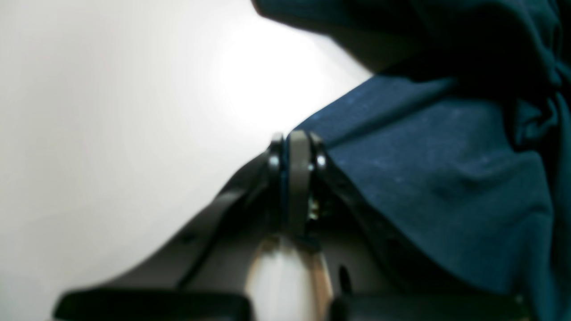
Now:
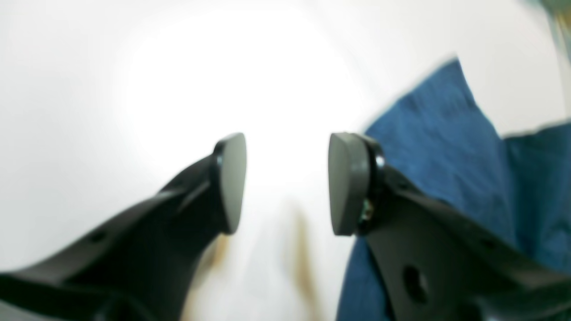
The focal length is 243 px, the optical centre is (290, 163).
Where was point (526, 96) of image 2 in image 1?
out of view
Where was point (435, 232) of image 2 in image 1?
on the gripper
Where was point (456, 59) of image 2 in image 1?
out of view
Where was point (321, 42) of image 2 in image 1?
out of view
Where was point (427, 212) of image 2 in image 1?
on the gripper
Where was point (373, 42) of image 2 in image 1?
out of view
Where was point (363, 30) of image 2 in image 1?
out of view
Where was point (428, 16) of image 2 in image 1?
out of view
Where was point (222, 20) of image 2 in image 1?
out of view
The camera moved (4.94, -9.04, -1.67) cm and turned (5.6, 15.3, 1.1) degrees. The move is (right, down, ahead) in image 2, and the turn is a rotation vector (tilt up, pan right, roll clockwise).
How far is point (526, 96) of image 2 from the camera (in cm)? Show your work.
In image 1: out of view, so can't triangulate
Estimated depth ~ 31.3 cm
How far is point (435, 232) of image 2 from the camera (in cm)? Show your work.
In image 1: it moves with the camera, so can't triangulate
Estimated depth ~ 6.3 cm
